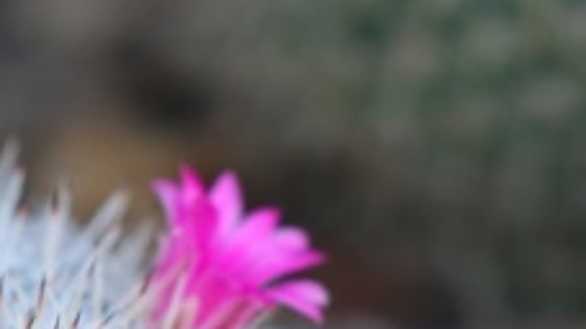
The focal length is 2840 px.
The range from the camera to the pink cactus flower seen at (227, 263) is 173 millimeters.
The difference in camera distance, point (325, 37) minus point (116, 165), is -46 millimeters.
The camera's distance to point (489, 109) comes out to 256 millimeters.
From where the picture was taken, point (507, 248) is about 272 millimeters away.
